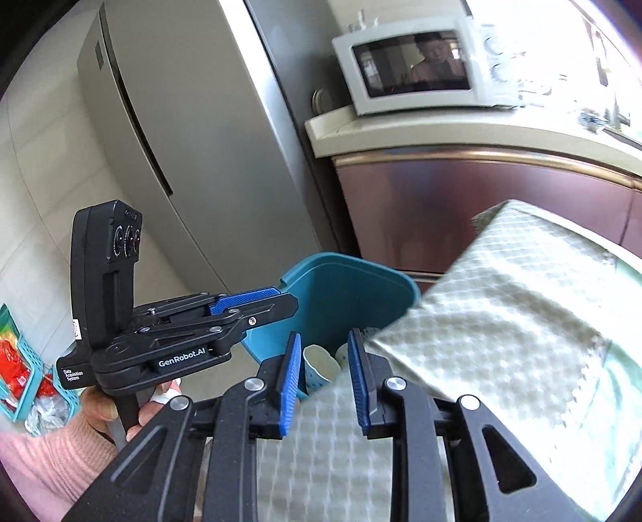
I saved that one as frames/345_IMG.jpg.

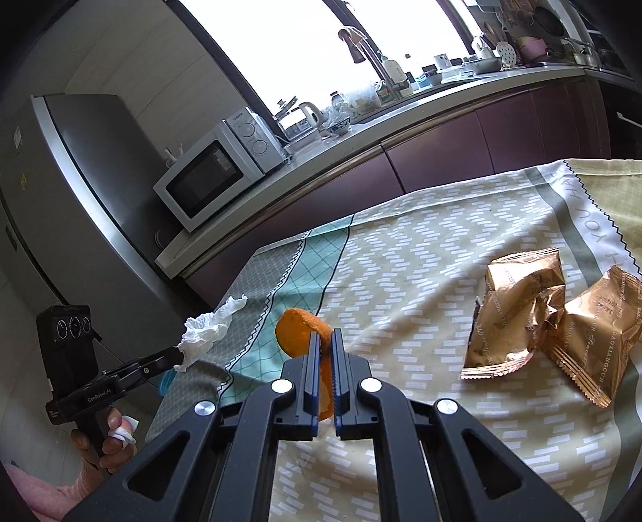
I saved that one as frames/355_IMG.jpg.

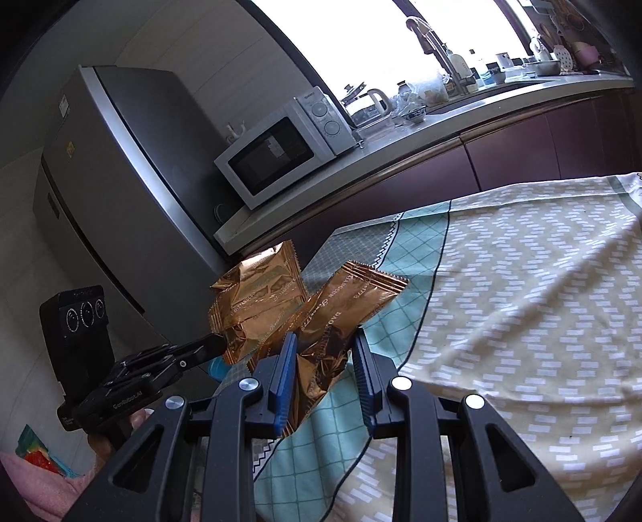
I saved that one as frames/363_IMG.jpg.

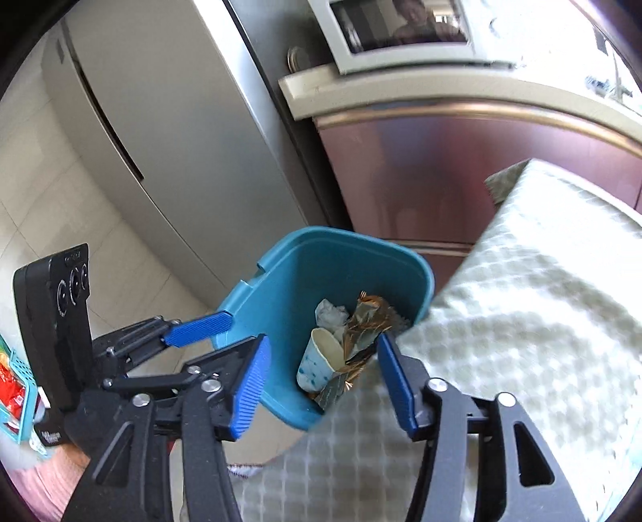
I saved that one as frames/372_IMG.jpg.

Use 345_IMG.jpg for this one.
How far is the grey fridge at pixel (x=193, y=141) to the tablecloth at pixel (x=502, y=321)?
~673 millimetres
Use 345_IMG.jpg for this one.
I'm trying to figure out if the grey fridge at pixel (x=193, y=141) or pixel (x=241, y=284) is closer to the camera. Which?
the grey fridge at pixel (x=193, y=141)
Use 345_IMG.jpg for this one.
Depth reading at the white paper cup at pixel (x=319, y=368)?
~372 millimetres
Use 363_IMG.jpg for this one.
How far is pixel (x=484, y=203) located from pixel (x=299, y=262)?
~547 millimetres
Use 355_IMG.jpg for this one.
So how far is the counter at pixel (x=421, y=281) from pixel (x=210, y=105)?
~1213 millimetres
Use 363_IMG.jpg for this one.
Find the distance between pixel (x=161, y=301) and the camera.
~780 millimetres
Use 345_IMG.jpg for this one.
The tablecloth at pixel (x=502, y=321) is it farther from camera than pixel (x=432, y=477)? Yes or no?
yes
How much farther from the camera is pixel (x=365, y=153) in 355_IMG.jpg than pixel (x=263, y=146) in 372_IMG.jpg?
201 millimetres
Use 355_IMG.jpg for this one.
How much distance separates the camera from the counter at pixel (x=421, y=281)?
~219 millimetres
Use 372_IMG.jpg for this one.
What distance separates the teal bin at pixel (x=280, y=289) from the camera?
~311 millimetres
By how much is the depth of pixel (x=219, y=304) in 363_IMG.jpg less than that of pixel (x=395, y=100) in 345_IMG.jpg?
280 millimetres
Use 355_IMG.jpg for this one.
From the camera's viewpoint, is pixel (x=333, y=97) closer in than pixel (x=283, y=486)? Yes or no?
no
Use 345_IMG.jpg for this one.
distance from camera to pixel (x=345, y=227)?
~642 millimetres
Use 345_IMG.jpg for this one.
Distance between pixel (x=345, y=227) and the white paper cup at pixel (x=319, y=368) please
~391 millimetres
